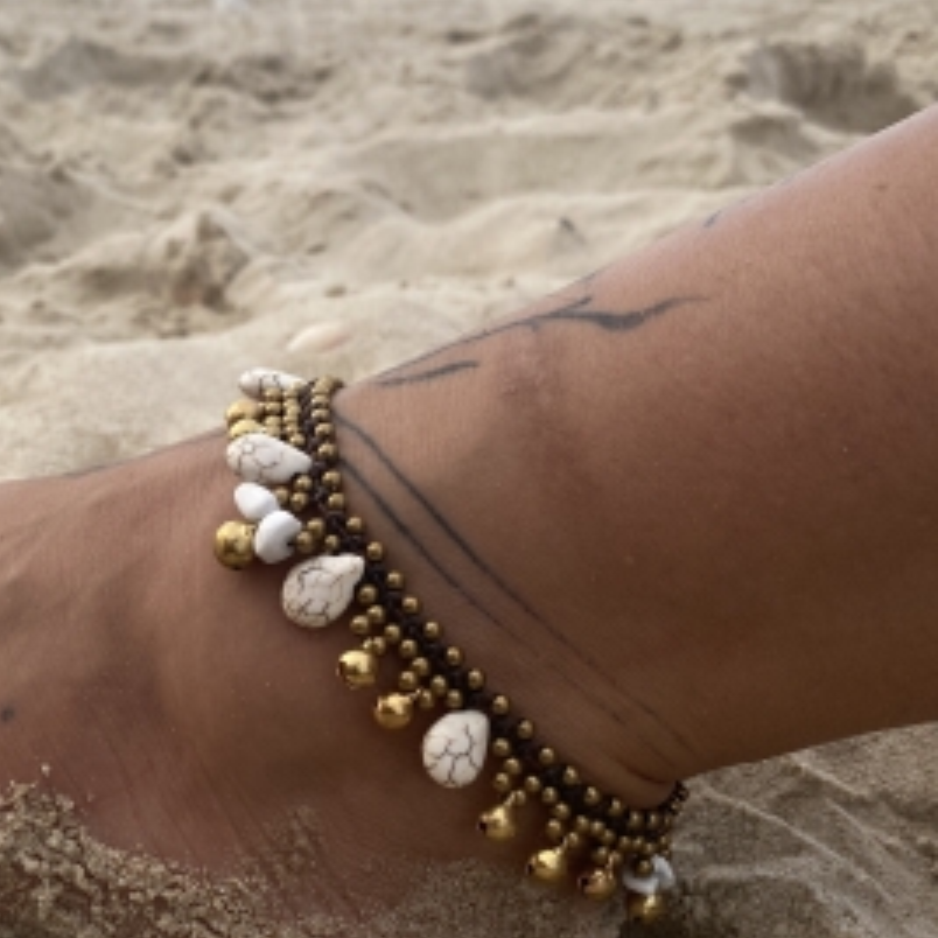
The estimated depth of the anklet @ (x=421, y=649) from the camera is 43 centimetres.
